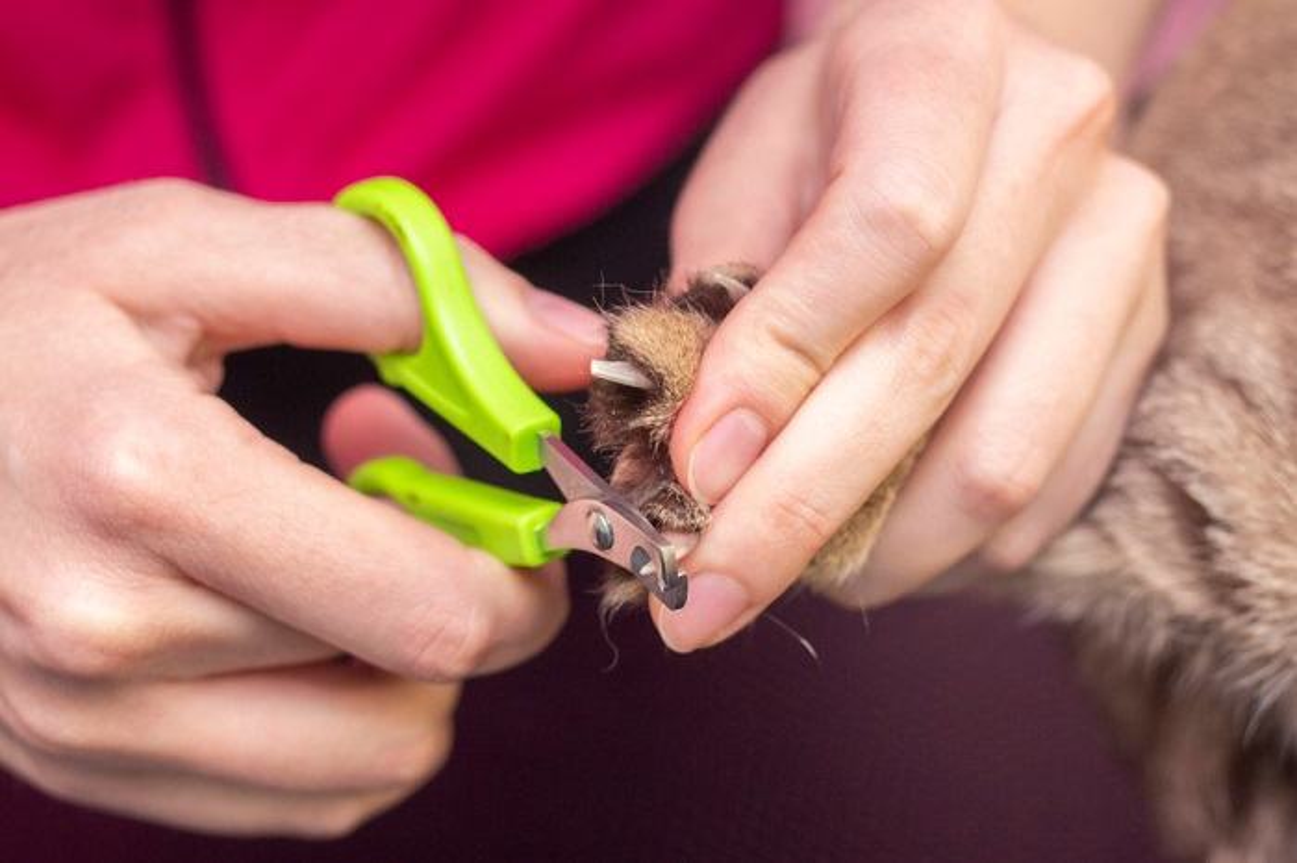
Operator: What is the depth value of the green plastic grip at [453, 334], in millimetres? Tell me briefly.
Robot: Looks like 309 millimetres.
